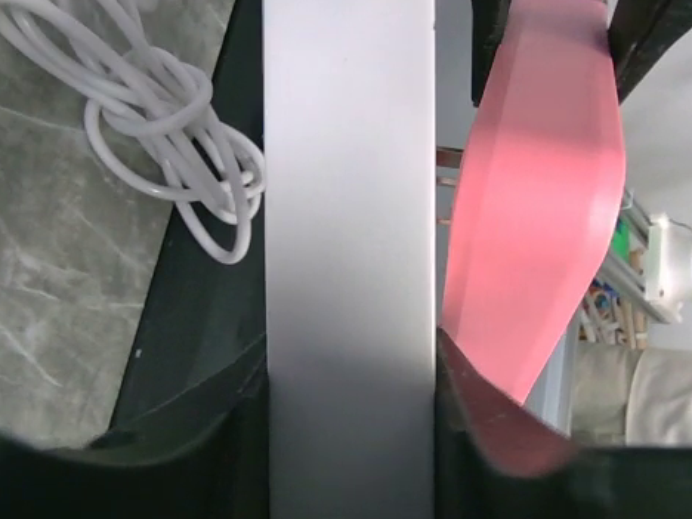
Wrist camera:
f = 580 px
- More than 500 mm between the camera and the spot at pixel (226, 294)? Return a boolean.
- false
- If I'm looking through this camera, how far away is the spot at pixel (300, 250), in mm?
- about 106 mm
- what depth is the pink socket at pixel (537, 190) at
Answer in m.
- about 0.107 m
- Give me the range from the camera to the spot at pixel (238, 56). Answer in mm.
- about 381 mm
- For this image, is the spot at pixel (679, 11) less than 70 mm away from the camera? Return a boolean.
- false
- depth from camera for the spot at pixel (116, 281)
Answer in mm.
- about 319 mm
